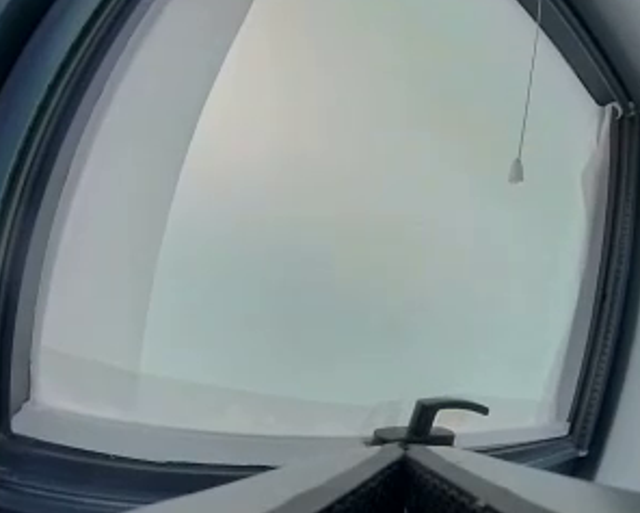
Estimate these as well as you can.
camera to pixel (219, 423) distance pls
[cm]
Around 28.6 cm
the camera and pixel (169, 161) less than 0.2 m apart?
No
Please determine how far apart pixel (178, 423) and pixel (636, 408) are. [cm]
Around 71.6 cm
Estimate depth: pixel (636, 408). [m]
Around 0.377 m
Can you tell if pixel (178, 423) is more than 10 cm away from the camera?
Yes
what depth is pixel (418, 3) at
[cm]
Around 35.5 cm
